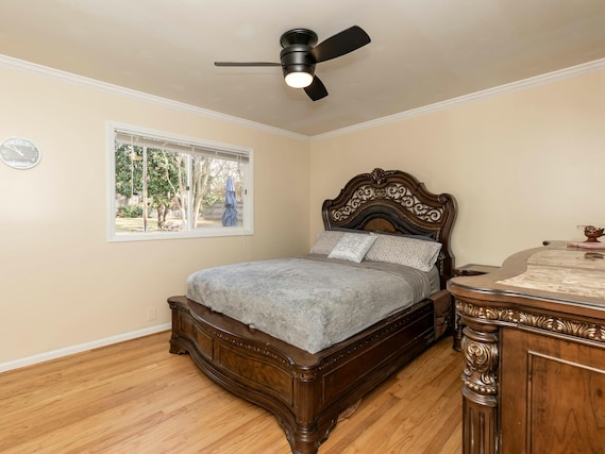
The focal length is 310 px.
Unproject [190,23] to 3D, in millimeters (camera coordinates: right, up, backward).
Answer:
(-743, 1344, -1986)

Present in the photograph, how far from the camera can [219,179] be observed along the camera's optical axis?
3.87 meters

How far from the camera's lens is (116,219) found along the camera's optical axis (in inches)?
119

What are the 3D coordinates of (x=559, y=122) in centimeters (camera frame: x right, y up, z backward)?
(233, 94, -289)

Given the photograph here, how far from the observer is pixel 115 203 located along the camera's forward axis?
2.95 m

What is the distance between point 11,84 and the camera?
2.38 m

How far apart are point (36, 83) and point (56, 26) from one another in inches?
32.3

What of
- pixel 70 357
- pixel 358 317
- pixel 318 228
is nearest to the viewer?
pixel 358 317

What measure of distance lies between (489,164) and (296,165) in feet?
8.24

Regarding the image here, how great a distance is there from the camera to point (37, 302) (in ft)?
8.29

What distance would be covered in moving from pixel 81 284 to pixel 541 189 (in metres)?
4.41

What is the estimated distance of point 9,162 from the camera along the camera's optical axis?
7.79ft

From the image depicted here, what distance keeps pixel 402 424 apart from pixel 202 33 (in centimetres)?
286

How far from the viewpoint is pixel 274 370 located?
1.82 metres

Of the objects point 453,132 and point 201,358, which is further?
point 453,132

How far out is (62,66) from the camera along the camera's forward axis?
250 centimetres

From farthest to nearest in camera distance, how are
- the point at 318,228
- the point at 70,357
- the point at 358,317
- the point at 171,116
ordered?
the point at 318,228
the point at 171,116
the point at 70,357
the point at 358,317

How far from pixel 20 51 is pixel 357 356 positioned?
337cm

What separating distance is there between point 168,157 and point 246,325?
2.25 meters

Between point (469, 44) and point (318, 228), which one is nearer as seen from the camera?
point (469, 44)

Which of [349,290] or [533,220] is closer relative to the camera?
[349,290]

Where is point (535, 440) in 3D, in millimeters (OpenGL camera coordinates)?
(677, -624, -924)

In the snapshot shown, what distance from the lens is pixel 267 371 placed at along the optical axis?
73.0 inches
